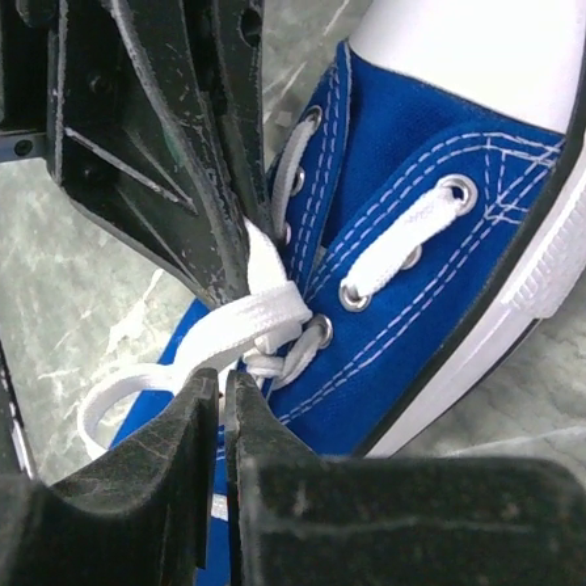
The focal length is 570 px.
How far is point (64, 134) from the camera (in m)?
0.167
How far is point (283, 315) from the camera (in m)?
0.146
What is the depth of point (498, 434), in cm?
15.8
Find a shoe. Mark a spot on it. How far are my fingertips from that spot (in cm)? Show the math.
Where the fingertips would meet: pixel (223, 383), depth ≈ 14.9 cm
Shoe: pixel (452, 167), depth ≈ 13.1 cm
Forward = object depth − fingertip depth = 13.1 − 14.9 = -1.8 cm
Right of the fingertips ≈ 5.4 cm
Down from the fingertips ≈ -5.2 cm
Distance = √(forward² + right² + down²) = √((-1.8)² + 5.4² + (-5.2)²) = 7.7 cm
